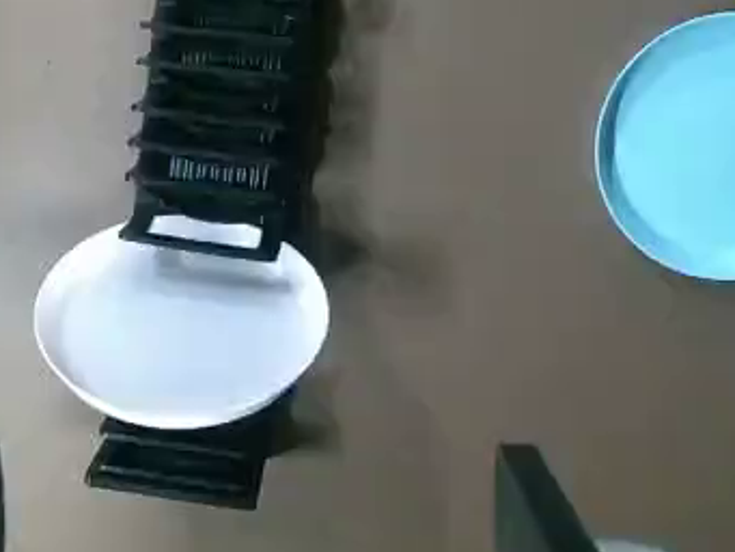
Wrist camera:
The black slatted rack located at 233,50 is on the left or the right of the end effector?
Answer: That's left.
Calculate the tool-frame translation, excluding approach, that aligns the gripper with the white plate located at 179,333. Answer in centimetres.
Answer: It's 7.1 cm left and 10.3 cm down in the gripper's frame.
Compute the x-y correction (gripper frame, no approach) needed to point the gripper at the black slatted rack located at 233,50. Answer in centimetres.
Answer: You'd move 3.8 cm left and 8.0 cm up.
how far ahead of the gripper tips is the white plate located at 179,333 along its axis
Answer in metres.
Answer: It's 0.378 m.
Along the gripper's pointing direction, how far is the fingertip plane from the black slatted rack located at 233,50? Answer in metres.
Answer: Roughly 0.423 m.
